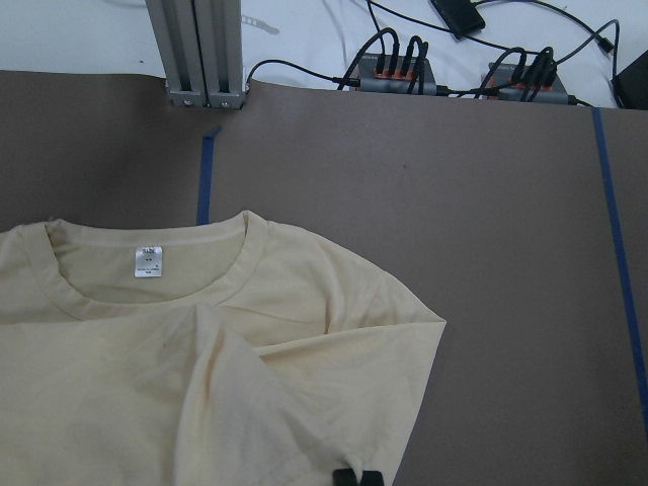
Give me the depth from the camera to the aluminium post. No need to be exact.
14 inches.
